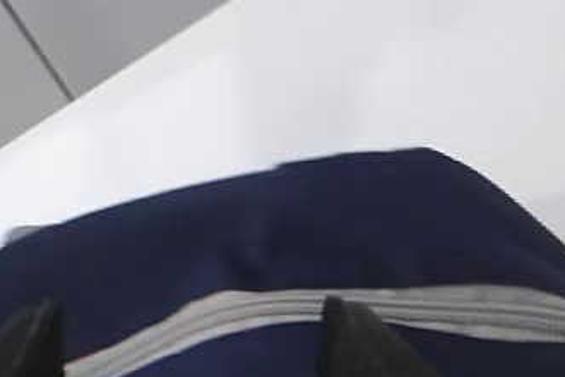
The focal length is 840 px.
From the tips of the fingers, how far is it to the grey zipper at (283, 305), in mm? Tell me briefly. 104 mm away.
